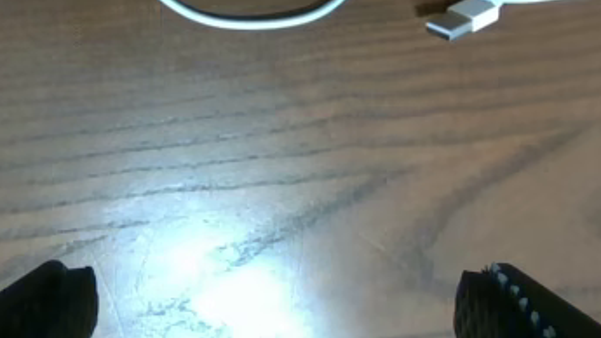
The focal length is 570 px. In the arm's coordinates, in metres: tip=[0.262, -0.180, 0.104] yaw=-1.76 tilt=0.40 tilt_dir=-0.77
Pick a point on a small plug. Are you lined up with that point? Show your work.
Small plug: pixel (471, 16)
Where the gripper would land: (206, 150)
Offset right in the image ≈ 0.099 m
Offset up in the image ≈ 0.050 m
Image right, in the arm's axes = (cos(yaw), sin(yaw)) = (cos(-1.76), sin(-1.76)) = (-0.188, -0.982)
Image up, in the arm's axes = (-sin(yaw), cos(yaw)) = (0.982, -0.188)
Move = offset right × image right + offset up × image up = 0.099 × (-0.188, -0.982) + 0.050 × (0.982, -0.188) = (0.030, -0.107) m
Goal = tip + move = (0.262, -0.180) + (0.030, -0.107) = (0.292, -0.287) m
Length of the move = √(0.030² + (-0.107)²) = 0.111 m
Lined up (within 0.02 m)? 0.111 ≥ 0.02, so no
